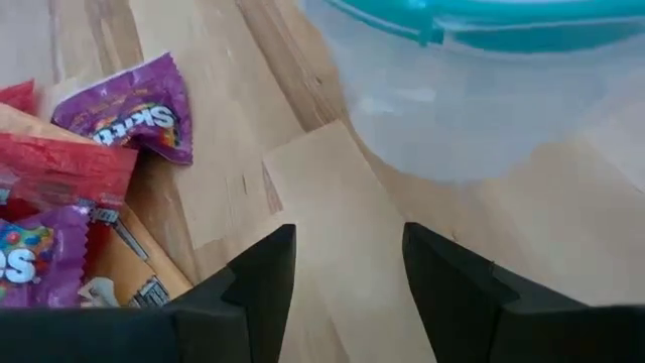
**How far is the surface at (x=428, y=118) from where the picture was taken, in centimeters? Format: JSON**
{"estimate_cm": 15.8}

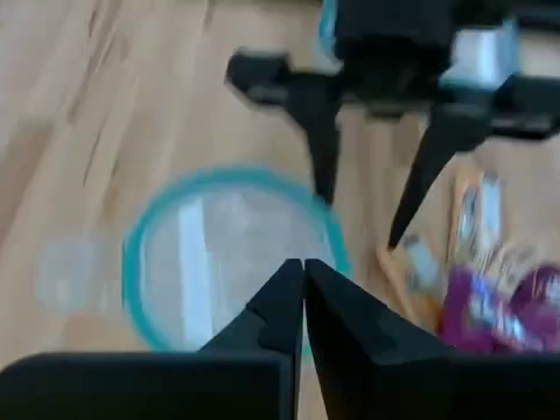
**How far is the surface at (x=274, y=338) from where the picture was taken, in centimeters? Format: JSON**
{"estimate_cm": 6.1}

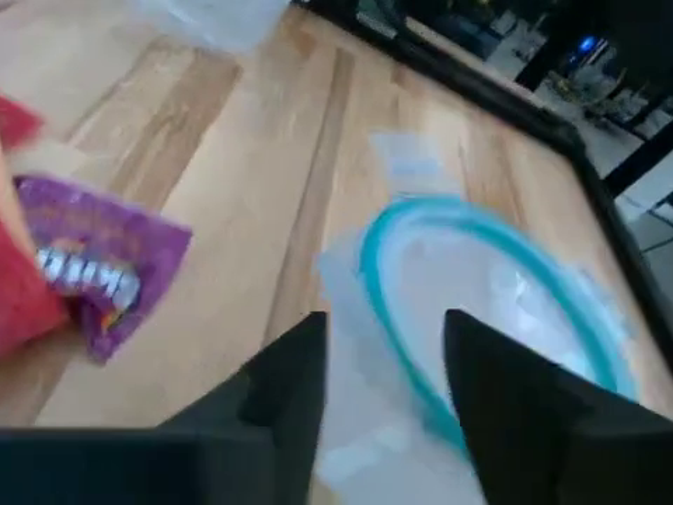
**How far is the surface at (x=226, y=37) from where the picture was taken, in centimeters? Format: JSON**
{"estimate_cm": 37.6}

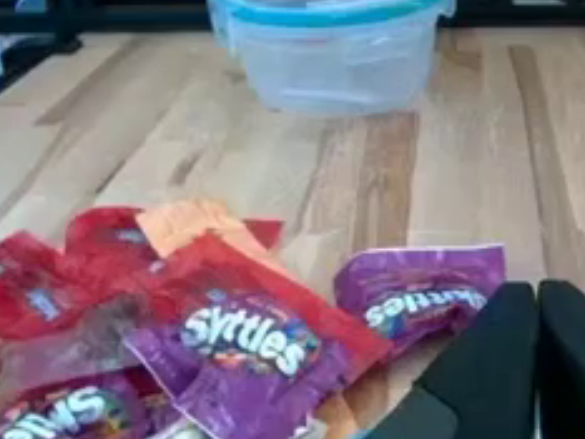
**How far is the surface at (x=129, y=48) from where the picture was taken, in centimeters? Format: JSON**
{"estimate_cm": 73.2}

